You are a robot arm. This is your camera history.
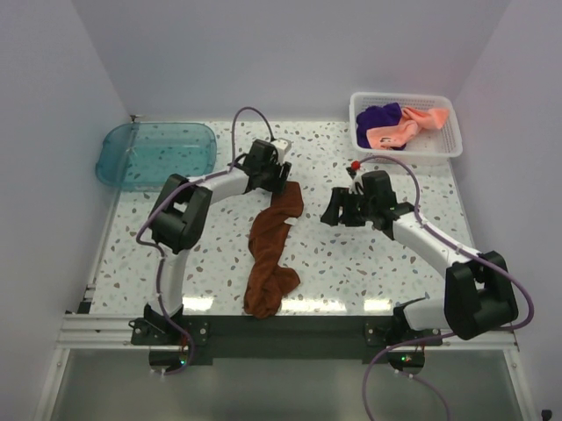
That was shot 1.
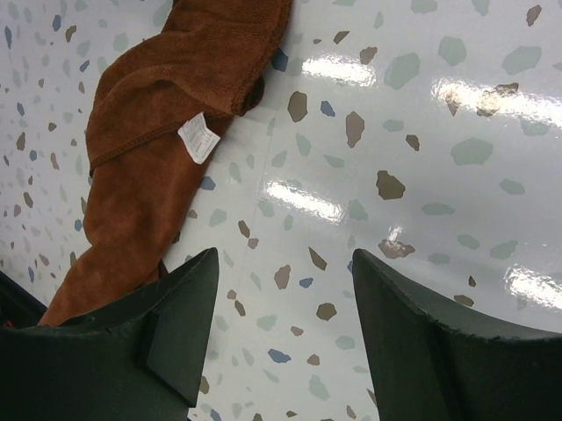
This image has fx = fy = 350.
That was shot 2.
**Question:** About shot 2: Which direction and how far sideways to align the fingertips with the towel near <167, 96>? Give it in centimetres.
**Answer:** left: 8.4

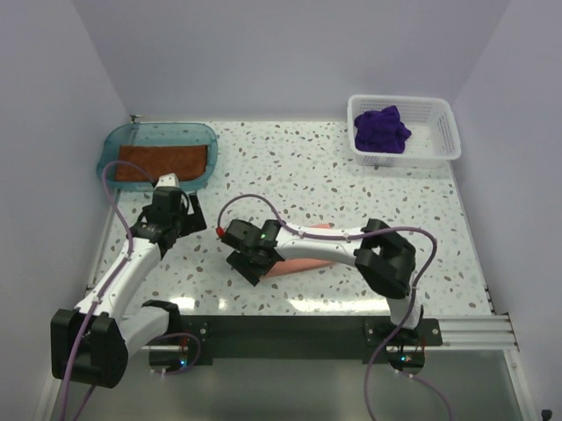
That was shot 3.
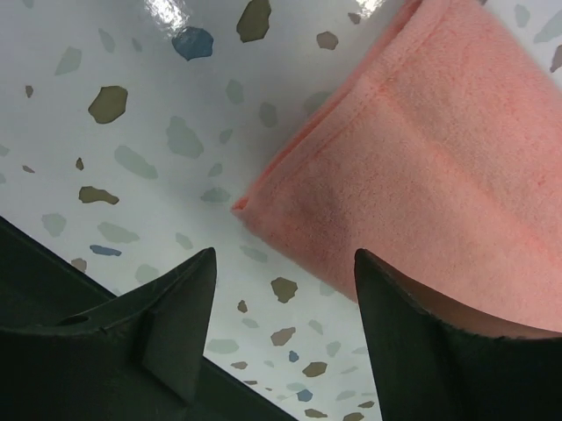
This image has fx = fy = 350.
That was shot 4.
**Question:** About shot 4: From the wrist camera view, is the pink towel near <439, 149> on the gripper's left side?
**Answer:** no

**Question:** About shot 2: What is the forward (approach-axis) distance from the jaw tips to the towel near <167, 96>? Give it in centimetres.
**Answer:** 13.8

